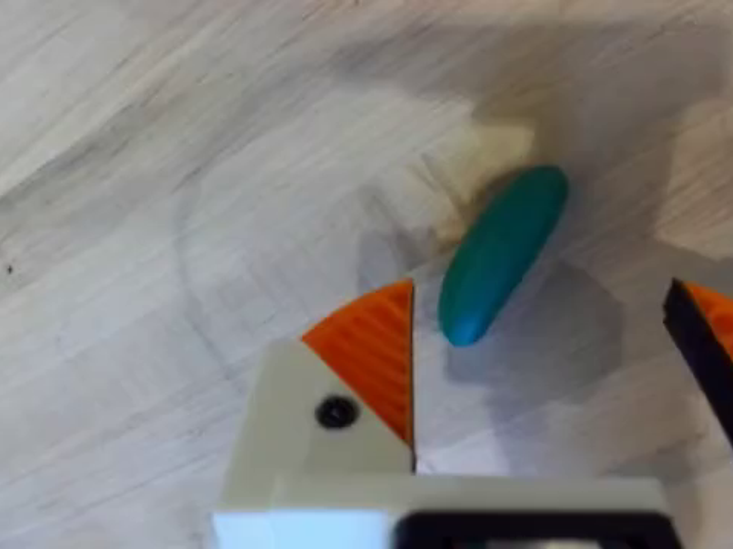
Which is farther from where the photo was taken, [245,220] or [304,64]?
[245,220]

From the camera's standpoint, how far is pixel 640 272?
24.8 centimetres

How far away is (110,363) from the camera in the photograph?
324 mm

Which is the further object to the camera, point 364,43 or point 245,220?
point 245,220

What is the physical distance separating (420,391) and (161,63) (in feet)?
0.677

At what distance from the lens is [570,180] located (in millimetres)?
246

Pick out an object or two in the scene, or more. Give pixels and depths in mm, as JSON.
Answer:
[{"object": "vegetable", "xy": [501, 253], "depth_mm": 229}]

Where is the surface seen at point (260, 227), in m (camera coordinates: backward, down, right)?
(-0.286, -0.023, -0.053)

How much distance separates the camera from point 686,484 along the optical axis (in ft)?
0.868

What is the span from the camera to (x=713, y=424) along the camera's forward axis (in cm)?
25.5

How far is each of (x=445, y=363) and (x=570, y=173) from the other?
0.110m

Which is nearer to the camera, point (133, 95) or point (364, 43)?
point (364, 43)

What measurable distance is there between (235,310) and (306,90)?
11.8cm

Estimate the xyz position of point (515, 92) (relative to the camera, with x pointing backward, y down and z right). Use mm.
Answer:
(-244, -81, 66)

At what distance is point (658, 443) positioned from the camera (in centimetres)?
26.3

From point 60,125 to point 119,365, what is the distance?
13.1 centimetres

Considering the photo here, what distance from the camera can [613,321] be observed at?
0.255 metres

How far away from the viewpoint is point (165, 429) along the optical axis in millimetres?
327
